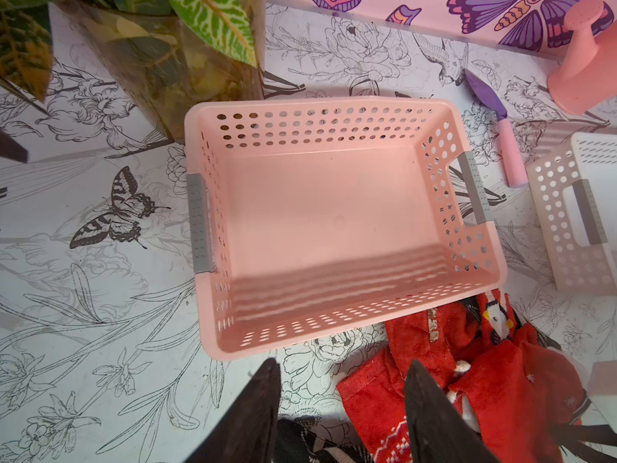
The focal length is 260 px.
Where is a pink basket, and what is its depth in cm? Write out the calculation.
Location: (306, 105)
Opposite edges: (191, 234), (484, 204)
Apparent span = √((484 - 191)² + (234 - 204)²) = 295 px
True span ≈ 29.1 cm
Depth = focal length · true span / apparent span = 260 · 29.1 / 295 = 25.6 cm
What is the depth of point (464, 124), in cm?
42.2
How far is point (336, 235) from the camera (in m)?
0.319
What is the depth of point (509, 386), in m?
0.240
